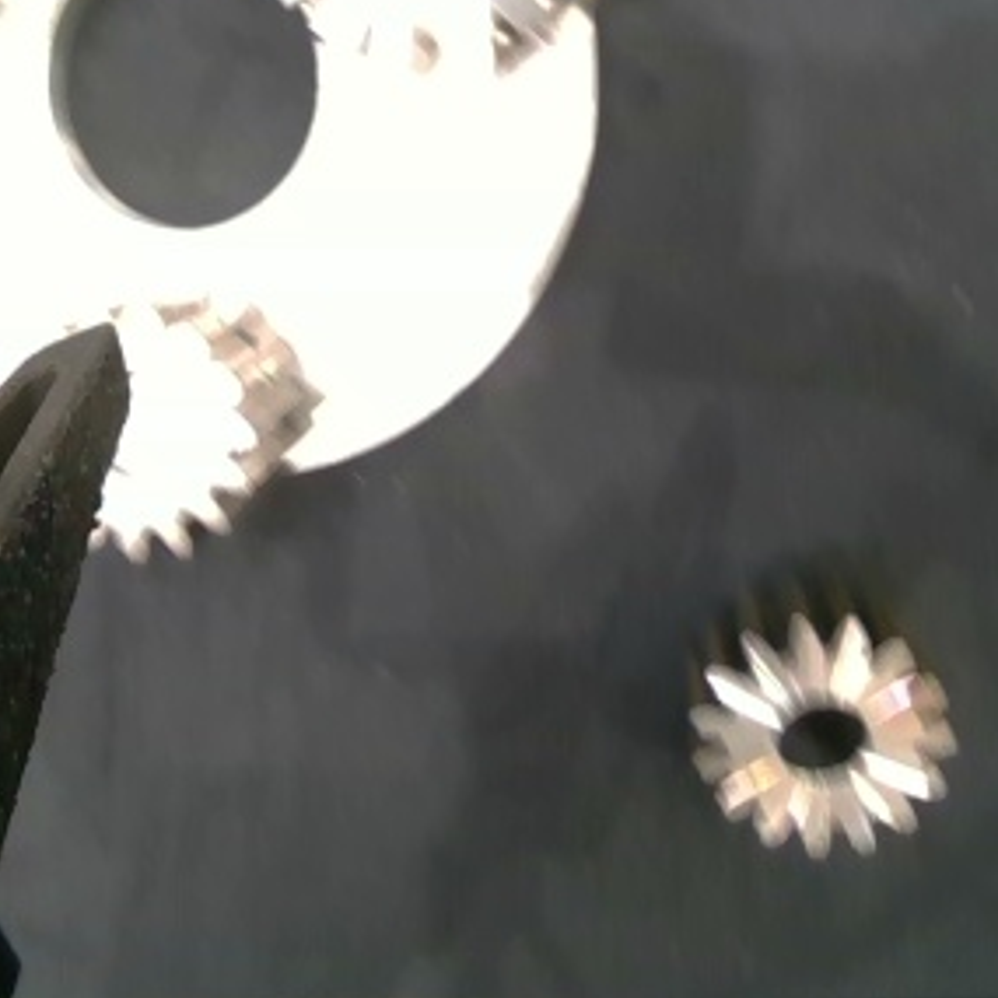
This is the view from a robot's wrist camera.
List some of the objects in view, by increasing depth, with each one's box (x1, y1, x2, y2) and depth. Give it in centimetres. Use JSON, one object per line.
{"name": "silver metal gear", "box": [95, 301, 322, 564], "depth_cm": 18.4}
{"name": "silver metal gear", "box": [690, 613, 956, 858], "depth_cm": 19.3}

